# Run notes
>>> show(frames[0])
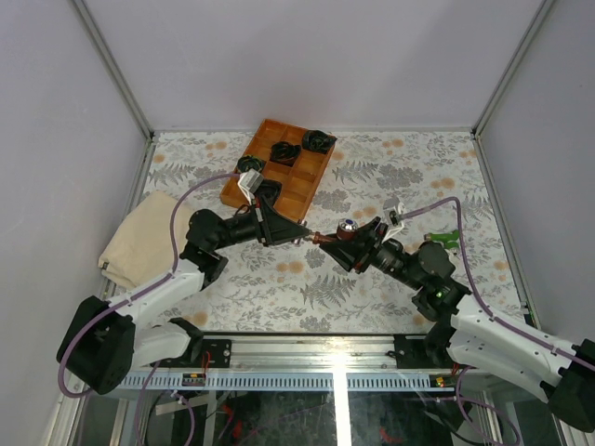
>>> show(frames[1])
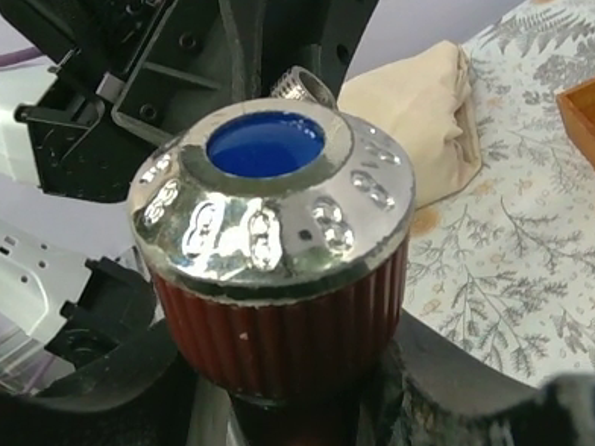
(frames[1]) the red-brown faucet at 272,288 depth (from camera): 6.4 centimetres
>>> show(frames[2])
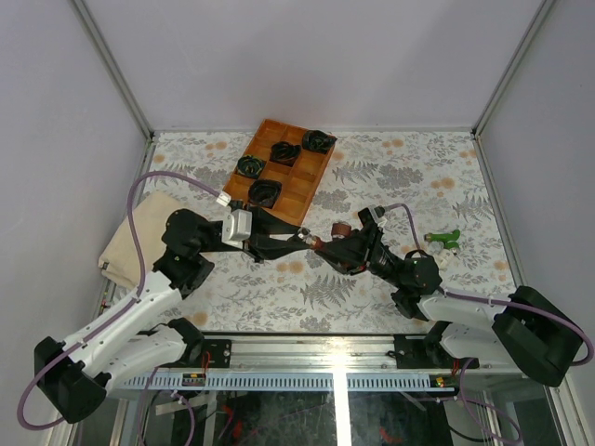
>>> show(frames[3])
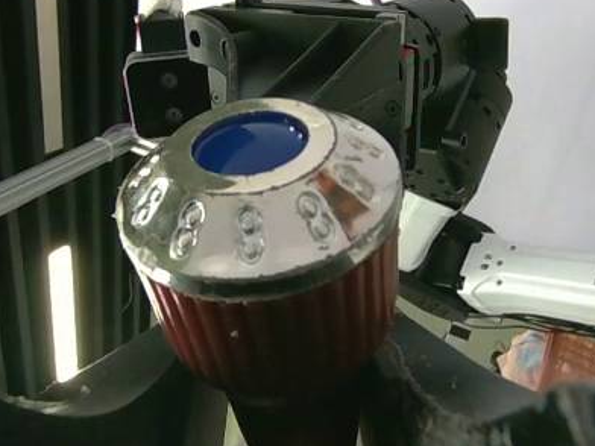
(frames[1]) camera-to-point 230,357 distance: 7.4 centimetres
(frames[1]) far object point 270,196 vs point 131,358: point 131,358
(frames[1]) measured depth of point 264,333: 6.9 centimetres
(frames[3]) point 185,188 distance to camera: 8.1 centimetres
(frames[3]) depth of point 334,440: 10.3 centimetres
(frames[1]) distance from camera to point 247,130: 7.8 centimetres
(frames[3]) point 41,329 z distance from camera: 301.6 centimetres
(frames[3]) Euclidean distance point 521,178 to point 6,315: 267.3 centimetres
